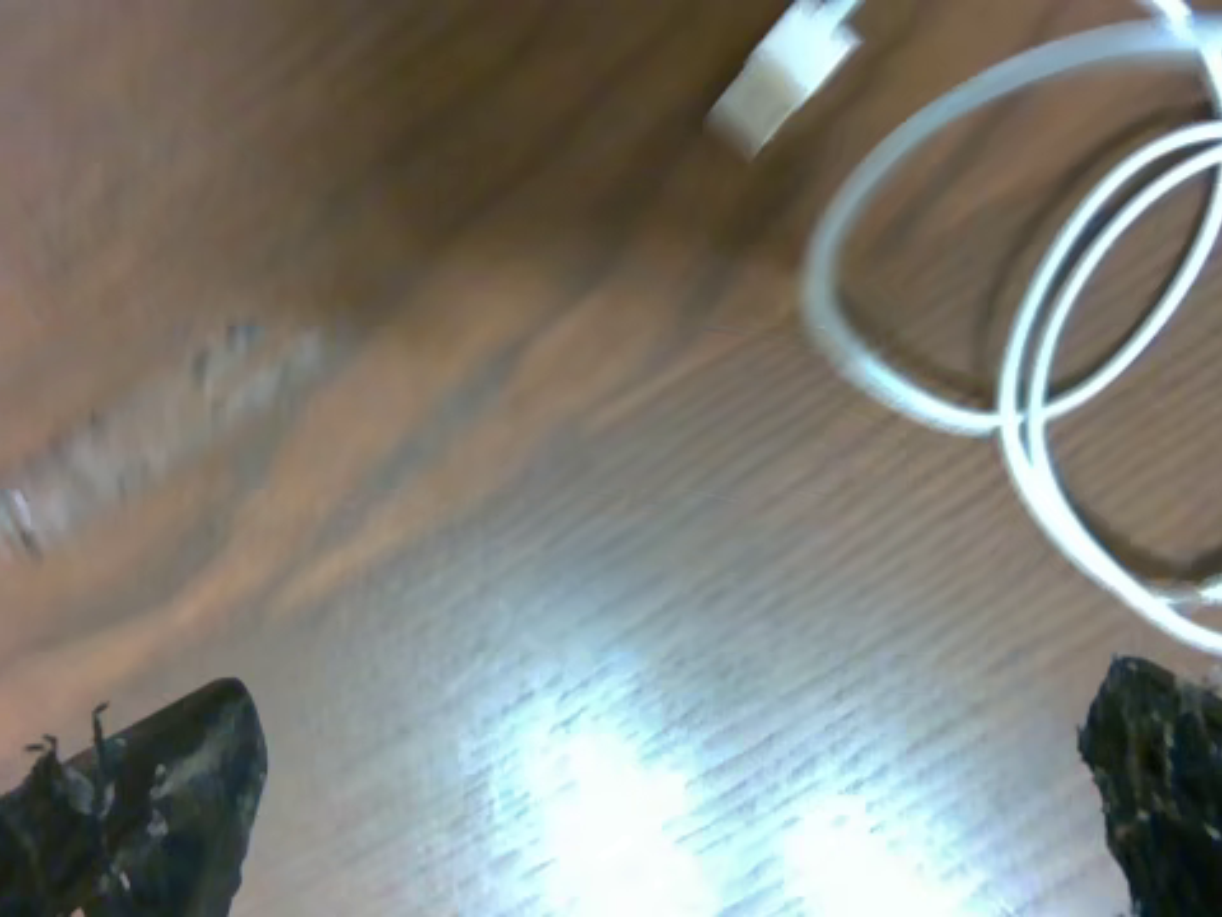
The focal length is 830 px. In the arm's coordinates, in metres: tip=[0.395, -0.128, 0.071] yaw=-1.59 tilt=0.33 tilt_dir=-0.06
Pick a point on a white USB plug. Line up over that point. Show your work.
White USB plug: pixel (810, 42)
Going straight down, the gripper lands at: (650, 584)
Offset right in the picture ≈ 0.029 m
Offset up in the picture ≈ 0.107 m
Picture right, in the arm's axes = (cos(yaw), sin(yaw)) = (cos(-1.59), sin(-1.59)) = (-0.019, -1.000)
Picture up, in the arm's axes = (-sin(yaw), cos(yaw)) = (1.000, -0.019)
Move = offset right × picture right + offset up × picture up = 0.029 × (-0.019, -1.000) + 0.107 × (1.000, -0.019) = (0.106, -0.031) m
Target = tip + move = (0.395, -0.128) + (0.106, -0.031) = (0.501, -0.159) m
Distance to move = √(0.106² + (-0.031)²) = 0.110 m
Lined up to begin with (within 0.02 m)? 0.110 ≥ 0.02, so no
